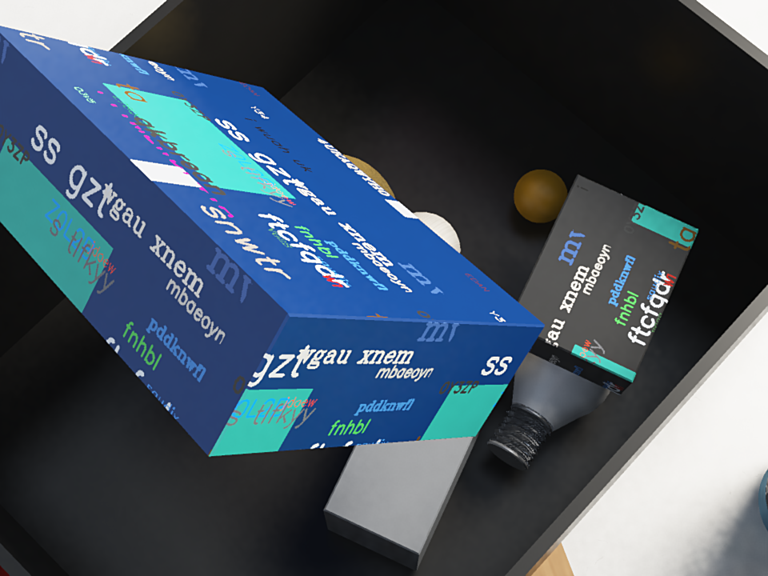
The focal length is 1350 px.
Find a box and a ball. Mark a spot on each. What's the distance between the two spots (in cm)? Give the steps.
Box: pixel (604, 283), depth: about 67.5 cm
Ball: pixel (540, 196), depth: about 75.2 cm
Difference across the image: about 5.4 cm
Depth difference = 75.2 - 67.5 = 7.7 cm
Total distance = sqrt(difference across the image^2 + depth difference^2) = sqrt(5.4^2 + 7.7^2) = 9.4 cm
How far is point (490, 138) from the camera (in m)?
0.796
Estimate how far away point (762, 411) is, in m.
0.744
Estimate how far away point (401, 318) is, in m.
0.480
